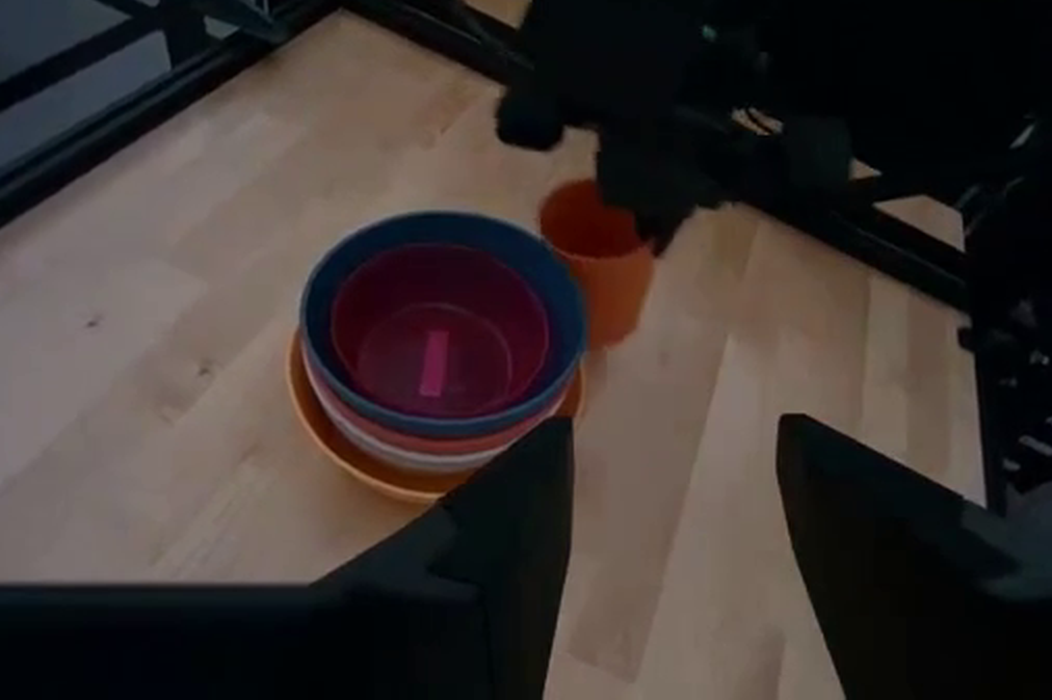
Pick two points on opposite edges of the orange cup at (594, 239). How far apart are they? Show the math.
Actual size ≈ 10.7 cm
Edge pixels: (571, 182), (633, 330)
Size in the image = √((633 − 571)² + (330 − 182)²) = 160 px
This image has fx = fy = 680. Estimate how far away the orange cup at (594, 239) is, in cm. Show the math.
Depth = focal length × actual size / size in the image = 680 × 10.7 / 160 = 45.5 cm
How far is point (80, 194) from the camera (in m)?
0.449
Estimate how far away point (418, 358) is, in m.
0.404
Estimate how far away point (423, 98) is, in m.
0.621
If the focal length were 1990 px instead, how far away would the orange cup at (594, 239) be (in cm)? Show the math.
Depth = focal length × actual size / size in the image = 1990 × 10.7 / 160 = 133.1 cm
